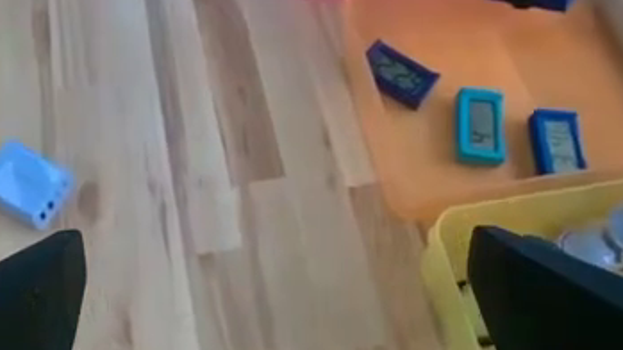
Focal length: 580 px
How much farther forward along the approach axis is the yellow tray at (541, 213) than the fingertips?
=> roughly 26.1 cm
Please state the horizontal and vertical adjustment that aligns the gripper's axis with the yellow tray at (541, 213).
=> right by 20.2 cm, down by 12.5 cm
